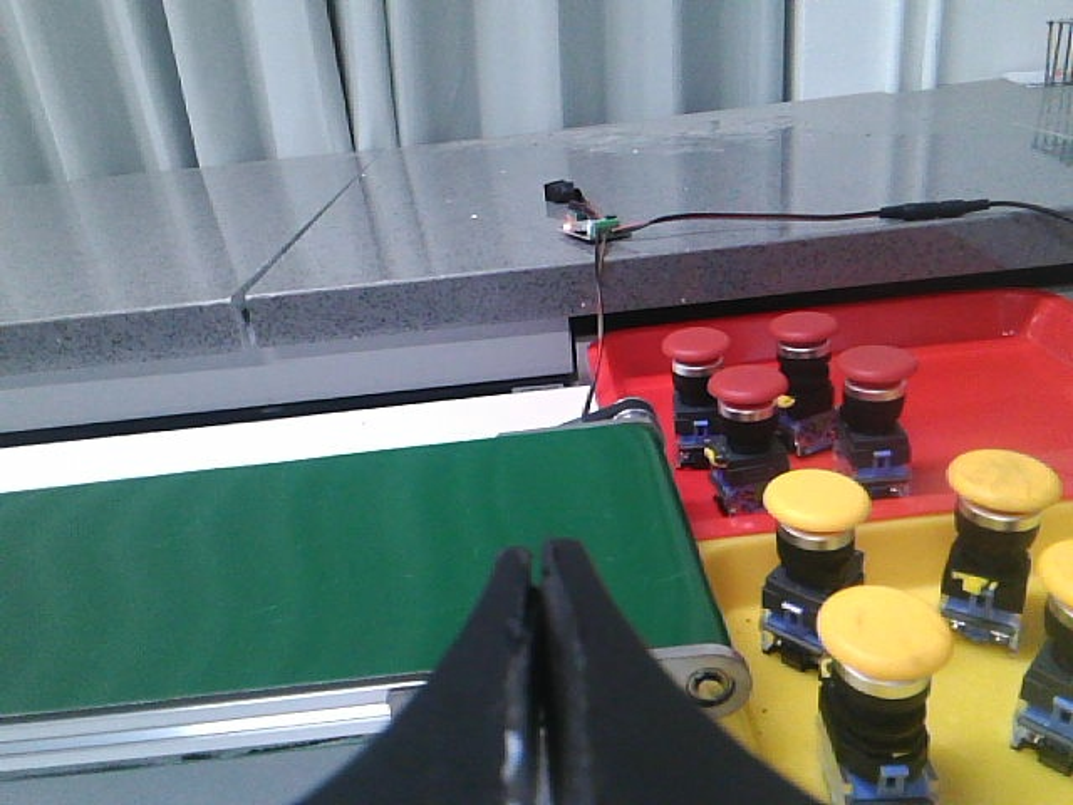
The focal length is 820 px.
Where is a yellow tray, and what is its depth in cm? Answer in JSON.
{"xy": [974, 691], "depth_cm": 31.9}
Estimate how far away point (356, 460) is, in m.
0.394
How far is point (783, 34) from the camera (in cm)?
114.2
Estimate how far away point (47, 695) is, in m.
0.278
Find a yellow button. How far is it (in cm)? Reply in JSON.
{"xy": [877, 629], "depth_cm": 25.4}
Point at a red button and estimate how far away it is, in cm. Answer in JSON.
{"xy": [746, 386], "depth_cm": 40.1}
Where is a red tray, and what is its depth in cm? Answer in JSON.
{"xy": [993, 381], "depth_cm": 53.4}
